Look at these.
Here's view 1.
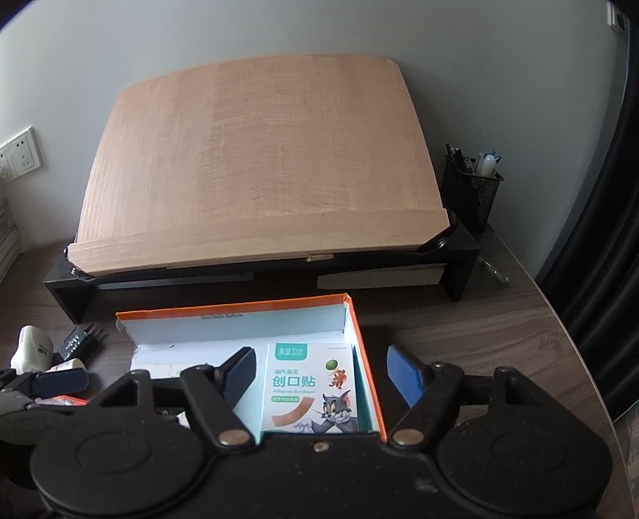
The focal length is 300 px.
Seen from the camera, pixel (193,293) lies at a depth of 0.328 metres.
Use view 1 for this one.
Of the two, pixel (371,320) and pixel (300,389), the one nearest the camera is pixel (300,389).
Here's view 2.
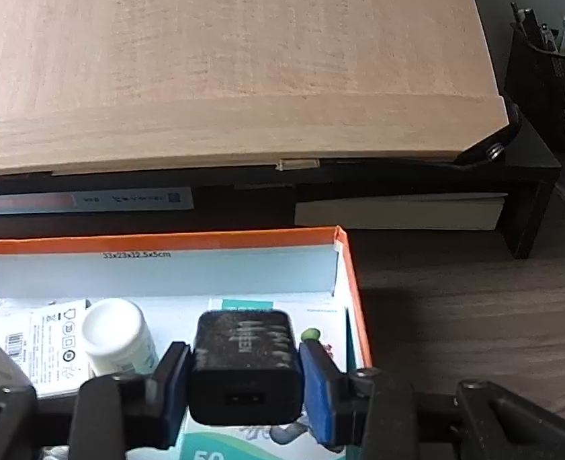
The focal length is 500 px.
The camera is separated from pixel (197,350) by 0.133 metres.
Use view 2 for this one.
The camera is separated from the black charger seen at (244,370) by 0.123 metres.
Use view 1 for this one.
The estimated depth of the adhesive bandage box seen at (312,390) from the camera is 0.211 metres.
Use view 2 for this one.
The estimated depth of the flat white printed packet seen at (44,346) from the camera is 0.235 metres.
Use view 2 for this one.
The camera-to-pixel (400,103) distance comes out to 0.258 metres.
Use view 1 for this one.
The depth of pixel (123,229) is 0.247 metres.
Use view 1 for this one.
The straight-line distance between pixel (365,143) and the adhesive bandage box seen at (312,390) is 0.236 metres.
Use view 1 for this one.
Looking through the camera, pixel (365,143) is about 0.278 metres away.
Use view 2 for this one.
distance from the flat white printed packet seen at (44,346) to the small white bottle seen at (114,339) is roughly 0.061 metres
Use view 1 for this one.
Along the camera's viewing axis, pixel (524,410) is 0.056 metres out.
